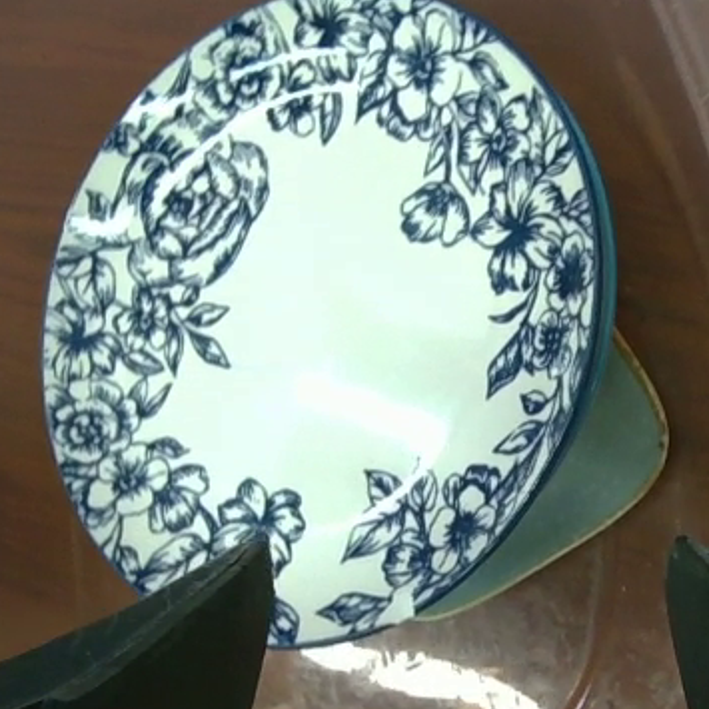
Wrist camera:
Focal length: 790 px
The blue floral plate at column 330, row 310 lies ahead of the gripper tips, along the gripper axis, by 0.13 m.
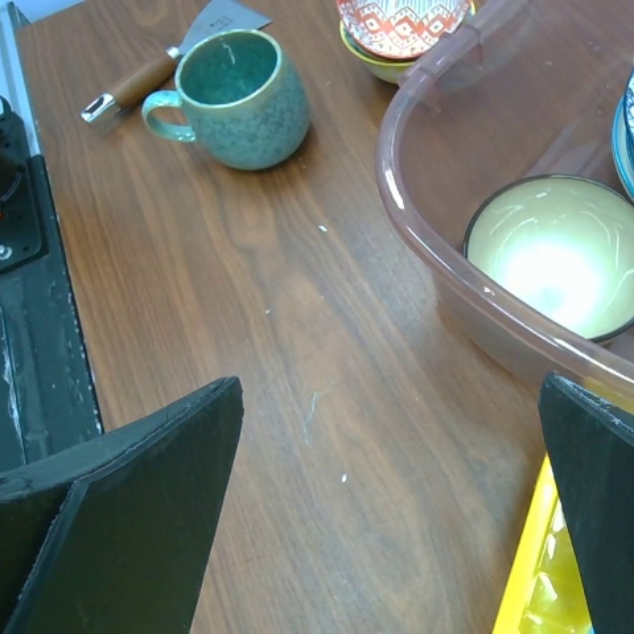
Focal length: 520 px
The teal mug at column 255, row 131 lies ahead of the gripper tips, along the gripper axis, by 0.32 m.
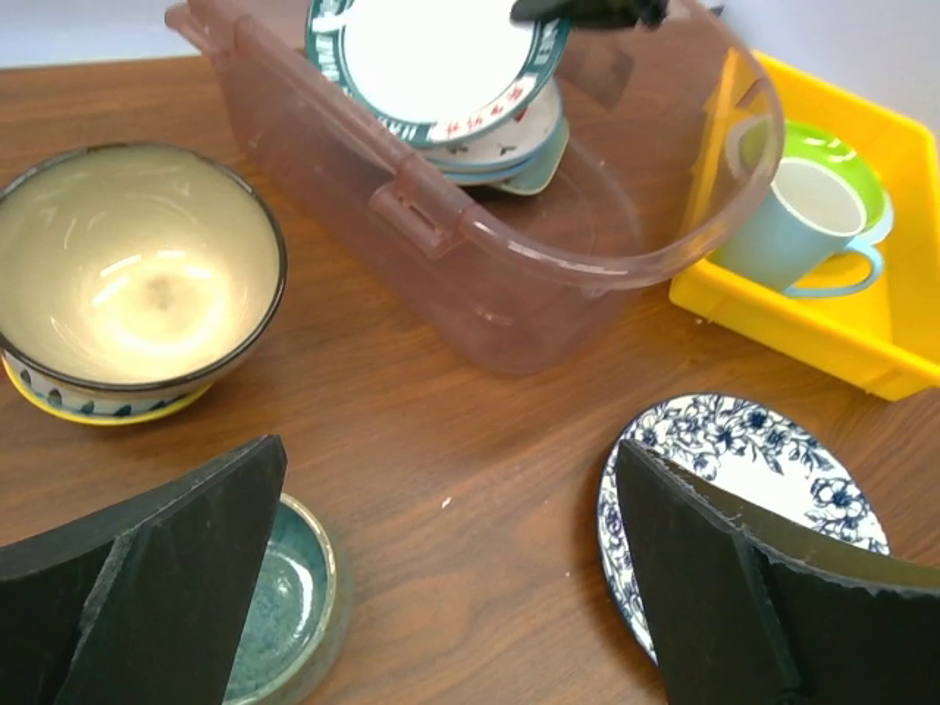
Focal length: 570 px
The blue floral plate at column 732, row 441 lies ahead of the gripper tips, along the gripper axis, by 0.16 m.
